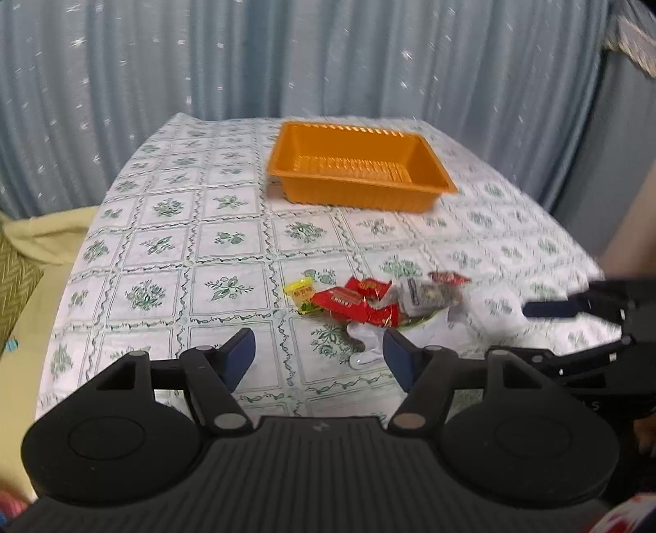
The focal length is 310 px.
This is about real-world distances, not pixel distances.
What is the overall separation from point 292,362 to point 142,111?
0.843 metres

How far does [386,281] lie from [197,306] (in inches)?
8.37

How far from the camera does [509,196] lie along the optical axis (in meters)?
0.544

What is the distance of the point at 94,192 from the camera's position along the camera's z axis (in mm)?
796

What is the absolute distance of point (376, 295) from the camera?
1.011ft

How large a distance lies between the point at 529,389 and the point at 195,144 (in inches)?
27.80

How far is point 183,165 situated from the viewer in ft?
1.763

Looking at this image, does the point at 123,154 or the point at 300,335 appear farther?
the point at 123,154

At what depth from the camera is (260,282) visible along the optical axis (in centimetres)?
33.6

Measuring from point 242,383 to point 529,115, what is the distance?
1.474 metres

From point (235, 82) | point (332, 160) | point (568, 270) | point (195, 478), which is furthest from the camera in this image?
point (235, 82)

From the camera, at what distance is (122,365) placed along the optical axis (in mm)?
79

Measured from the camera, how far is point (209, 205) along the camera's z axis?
0.438 m

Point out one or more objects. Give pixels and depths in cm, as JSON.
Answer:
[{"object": "rectangular orange plastic tray", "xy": [357, 168], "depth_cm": 55.1}, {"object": "yellow packet", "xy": [300, 292], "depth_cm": 31.3}, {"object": "table", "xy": [172, 246], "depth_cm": 36.7}]

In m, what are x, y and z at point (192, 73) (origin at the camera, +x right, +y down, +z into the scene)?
(-0.350, -0.514, 0.679)

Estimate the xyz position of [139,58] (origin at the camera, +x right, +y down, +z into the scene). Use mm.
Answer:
(-496, -553, 594)

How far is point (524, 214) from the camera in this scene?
498mm

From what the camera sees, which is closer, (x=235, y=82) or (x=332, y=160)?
(x=332, y=160)
